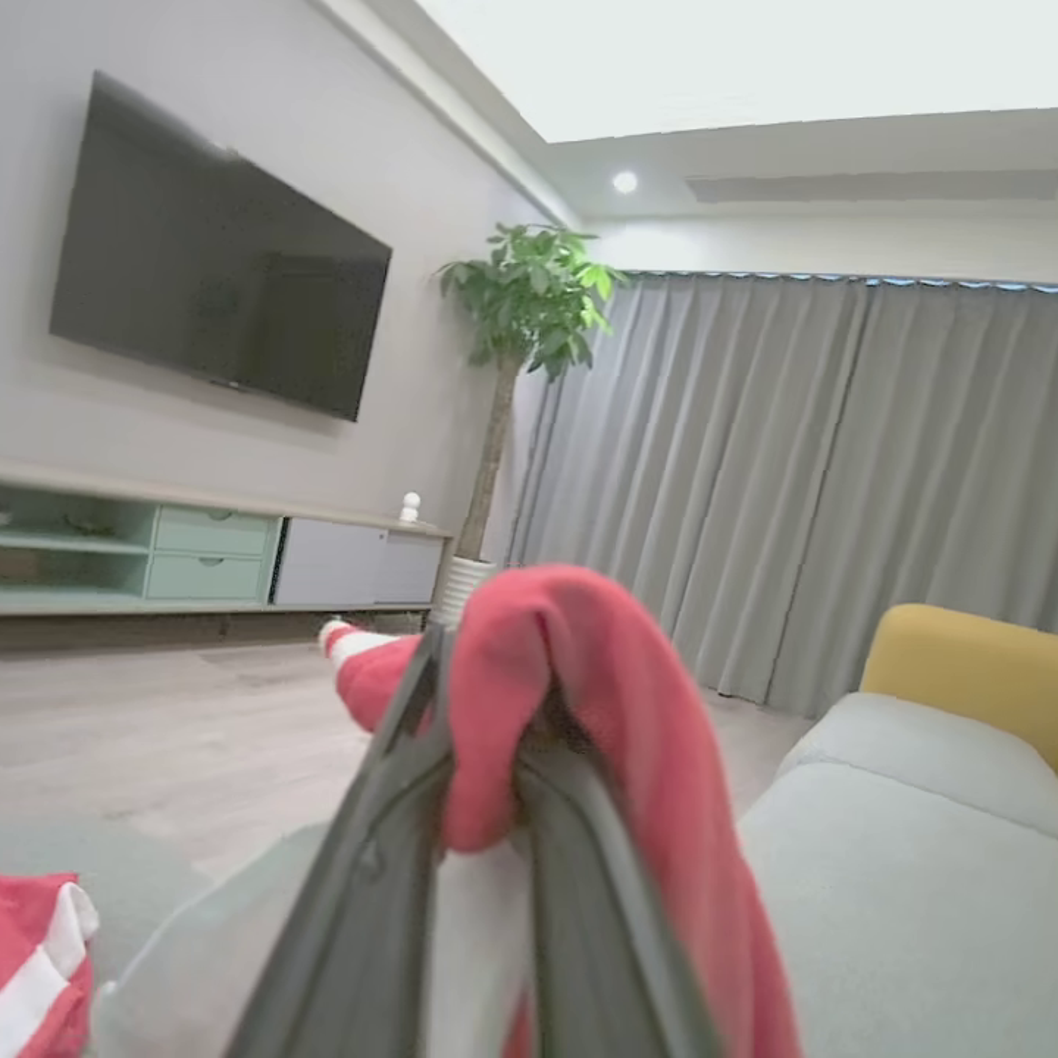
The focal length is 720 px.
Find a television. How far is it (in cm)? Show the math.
Position in the image: (221, 281)
Opposite edges: (189, 372), (250, 163)
Size in pixels = √((250 - 189)² + (372 - 163)²) = 218 px
Physical size ≈ 69.3 cm
Distance from the camera = focal length · physical size / size in pixels = 720 · 69.3 / 218 = 228.9 cm
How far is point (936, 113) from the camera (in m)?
2.445
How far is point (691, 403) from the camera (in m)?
3.688
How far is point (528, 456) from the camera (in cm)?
417.6
